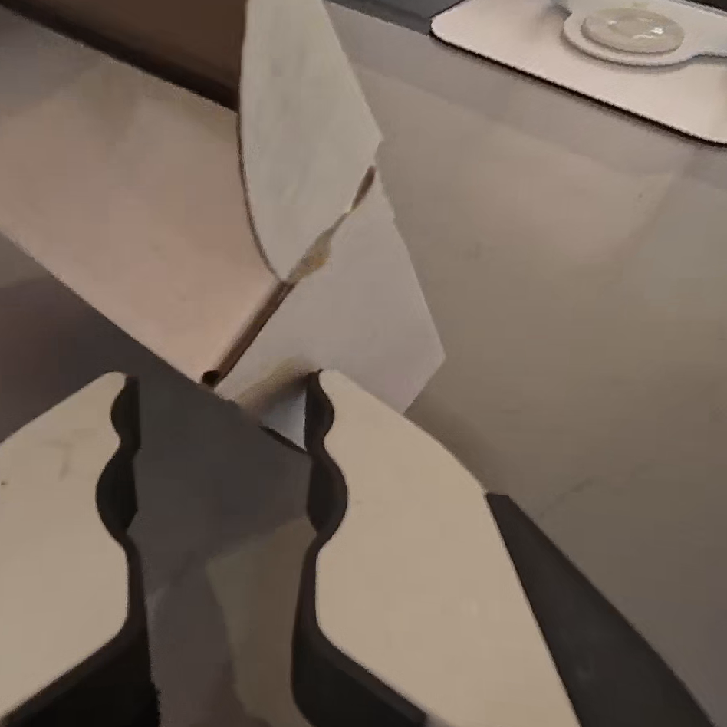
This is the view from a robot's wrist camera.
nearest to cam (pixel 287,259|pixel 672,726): pixel 672,726
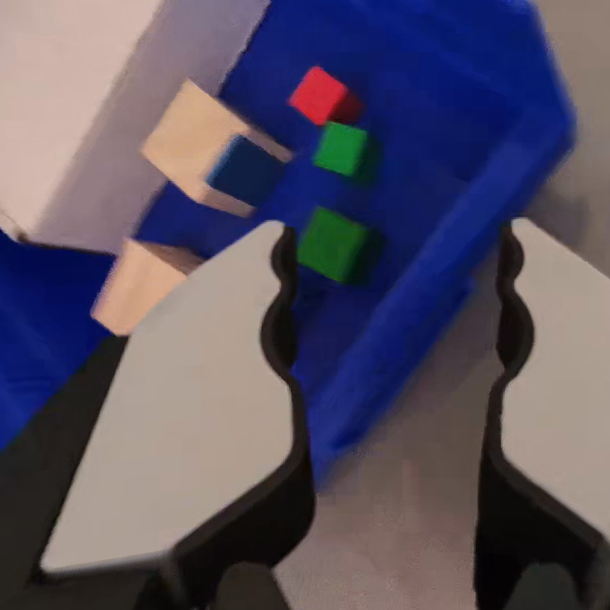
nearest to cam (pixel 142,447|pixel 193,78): pixel 142,447
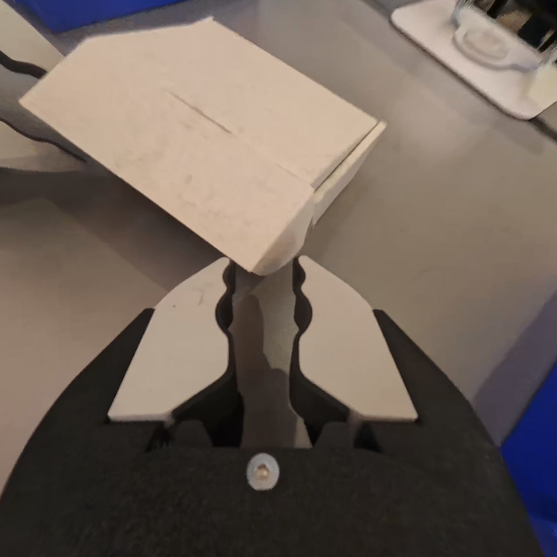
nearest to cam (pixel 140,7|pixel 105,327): pixel 105,327
